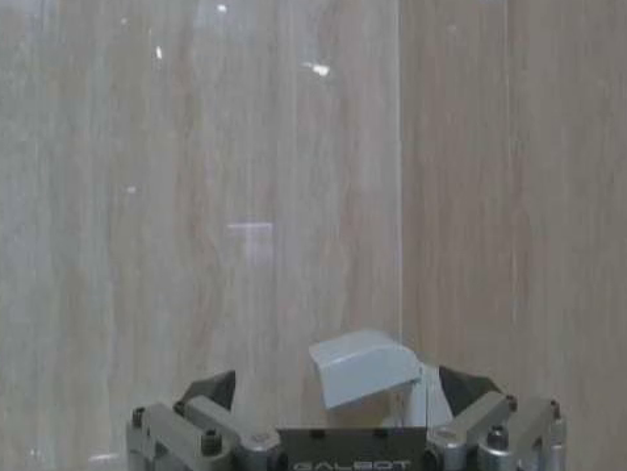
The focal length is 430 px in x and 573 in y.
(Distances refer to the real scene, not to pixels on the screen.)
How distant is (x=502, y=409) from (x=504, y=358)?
254 mm

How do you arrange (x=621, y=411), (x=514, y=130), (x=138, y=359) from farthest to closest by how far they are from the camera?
(x=138, y=359) > (x=514, y=130) > (x=621, y=411)

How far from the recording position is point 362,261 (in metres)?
0.589

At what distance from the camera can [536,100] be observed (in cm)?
34.6

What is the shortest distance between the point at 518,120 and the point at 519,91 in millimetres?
19

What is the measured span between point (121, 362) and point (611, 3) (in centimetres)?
54.7

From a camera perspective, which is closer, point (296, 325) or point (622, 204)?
point (622, 204)

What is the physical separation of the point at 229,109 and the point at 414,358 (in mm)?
337

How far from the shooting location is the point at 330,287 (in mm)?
578

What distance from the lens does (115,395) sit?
0.519 meters

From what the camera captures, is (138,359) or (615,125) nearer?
(615,125)

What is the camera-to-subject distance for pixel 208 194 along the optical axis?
1.845 feet

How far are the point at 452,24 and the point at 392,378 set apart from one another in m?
0.302

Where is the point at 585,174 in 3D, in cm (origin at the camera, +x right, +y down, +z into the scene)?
(19.1, -3.2, 29.5)

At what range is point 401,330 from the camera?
590mm

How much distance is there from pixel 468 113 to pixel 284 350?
310 mm

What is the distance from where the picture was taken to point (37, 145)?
1.746ft

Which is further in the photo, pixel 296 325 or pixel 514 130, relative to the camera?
pixel 296 325

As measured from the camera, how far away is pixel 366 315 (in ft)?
1.913

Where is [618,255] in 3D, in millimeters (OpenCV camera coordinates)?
(195, 10, 266)

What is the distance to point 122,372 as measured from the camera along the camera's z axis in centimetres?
52.3

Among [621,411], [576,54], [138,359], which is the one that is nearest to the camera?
[621,411]

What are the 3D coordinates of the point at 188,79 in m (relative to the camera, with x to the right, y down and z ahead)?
(-0.163, -0.152, 0.572)
